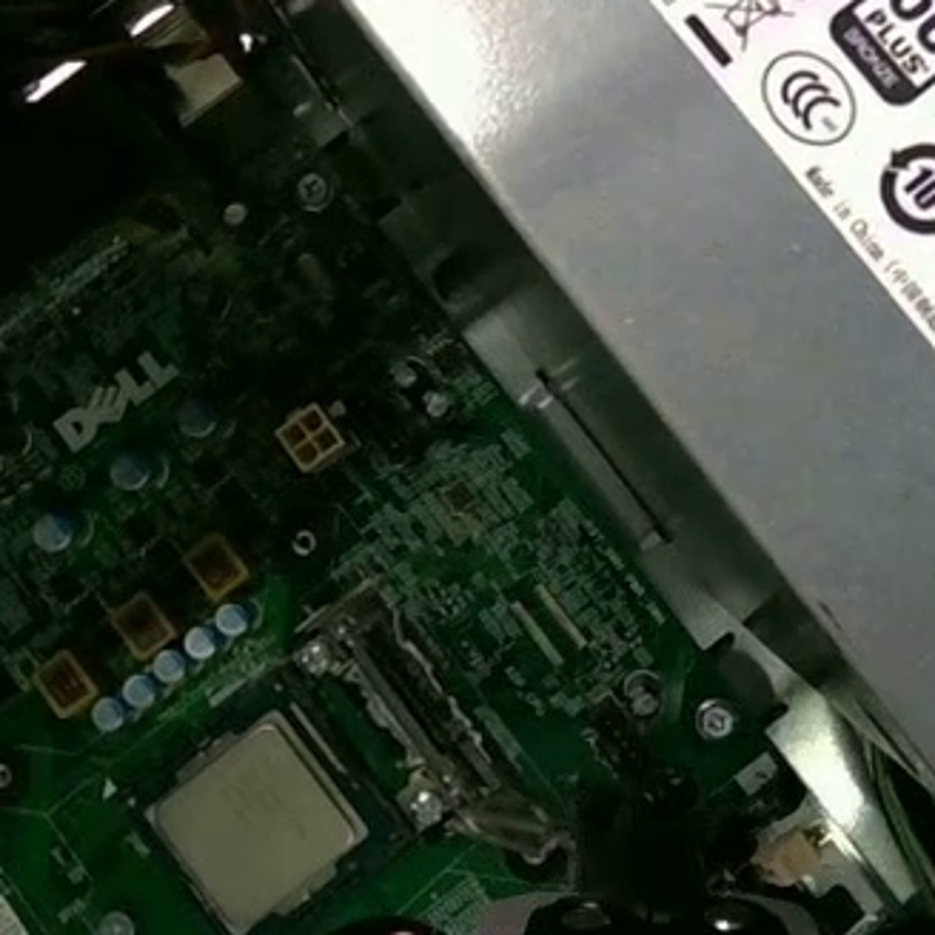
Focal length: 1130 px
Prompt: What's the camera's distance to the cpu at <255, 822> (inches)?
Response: Depth: 8.4 inches.

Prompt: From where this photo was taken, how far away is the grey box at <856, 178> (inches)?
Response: Close to 3.4 inches.

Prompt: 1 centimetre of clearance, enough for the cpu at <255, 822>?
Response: No.

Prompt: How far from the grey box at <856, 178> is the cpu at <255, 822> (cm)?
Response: Somewhere around 18.1 centimetres.

